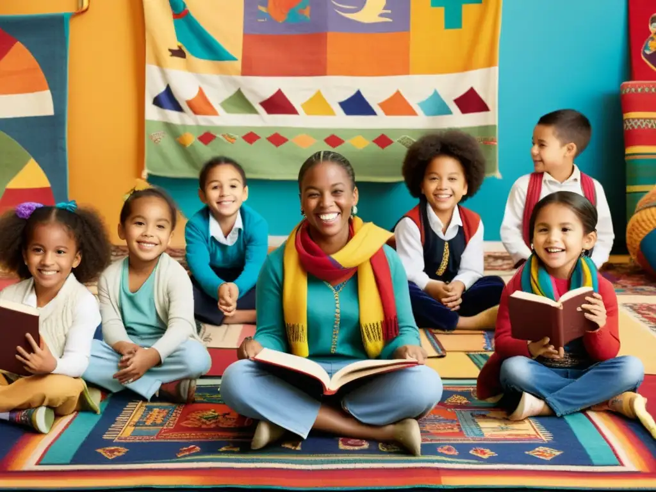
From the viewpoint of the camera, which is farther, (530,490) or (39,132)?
(39,132)

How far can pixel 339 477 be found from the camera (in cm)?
168

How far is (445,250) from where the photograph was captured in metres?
3.07

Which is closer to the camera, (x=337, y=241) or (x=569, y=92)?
(x=337, y=241)

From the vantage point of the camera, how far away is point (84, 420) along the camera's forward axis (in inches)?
79.8

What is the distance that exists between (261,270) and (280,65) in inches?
95.3

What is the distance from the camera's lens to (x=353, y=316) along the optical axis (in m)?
2.00

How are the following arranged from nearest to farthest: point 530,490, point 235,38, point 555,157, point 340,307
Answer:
point 530,490 → point 340,307 → point 555,157 → point 235,38

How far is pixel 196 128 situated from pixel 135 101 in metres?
0.43

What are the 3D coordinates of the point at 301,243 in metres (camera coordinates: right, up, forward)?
(-0.07, 0.01, 2.00)

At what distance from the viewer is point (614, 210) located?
436cm

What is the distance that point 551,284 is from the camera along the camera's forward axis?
2115 mm

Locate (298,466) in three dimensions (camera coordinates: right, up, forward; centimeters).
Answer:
(-7, -49, 173)

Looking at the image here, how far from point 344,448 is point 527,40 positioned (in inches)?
122

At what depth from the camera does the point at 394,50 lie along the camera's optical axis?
4188 millimetres

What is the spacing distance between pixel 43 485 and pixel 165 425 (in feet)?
1.32

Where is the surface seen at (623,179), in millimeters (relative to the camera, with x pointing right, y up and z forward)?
(1664, 374, 4348)

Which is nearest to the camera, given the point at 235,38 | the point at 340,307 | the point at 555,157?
the point at 340,307

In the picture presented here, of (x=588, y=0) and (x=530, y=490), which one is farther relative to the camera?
(x=588, y=0)

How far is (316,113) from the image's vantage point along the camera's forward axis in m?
4.26

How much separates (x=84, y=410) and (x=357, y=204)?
98.0 inches

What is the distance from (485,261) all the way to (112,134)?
223 cm

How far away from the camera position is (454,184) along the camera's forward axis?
3062 millimetres
